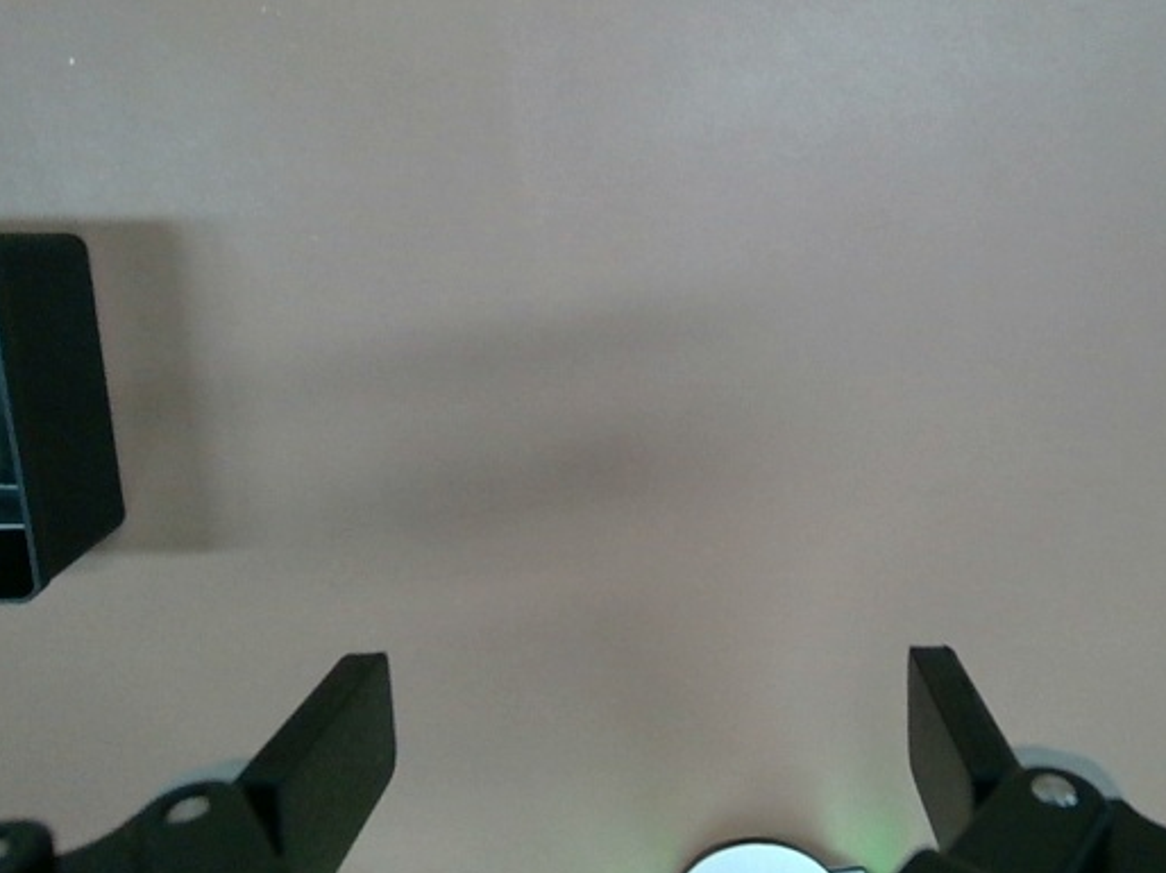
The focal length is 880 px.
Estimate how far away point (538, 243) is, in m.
0.618
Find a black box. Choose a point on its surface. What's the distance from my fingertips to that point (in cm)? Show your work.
Where the fingertips would meet: pixel (651, 665), depth ≈ 16.4 cm
Black box: pixel (51, 495), depth ≈ 57.1 cm
Ahead = object depth - fingertip depth = 57.1 - 16.4 = 40.7 cm
Right of the fingertips ≈ -42.2 cm
Down from the fingertips ≈ 3.9 cm
Distance = √(ahead² + right² + down²) = √(40.7² + (-42.2)² + 3.9²) = 58.8 cm
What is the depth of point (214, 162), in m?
0.607
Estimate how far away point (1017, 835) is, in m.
0.096
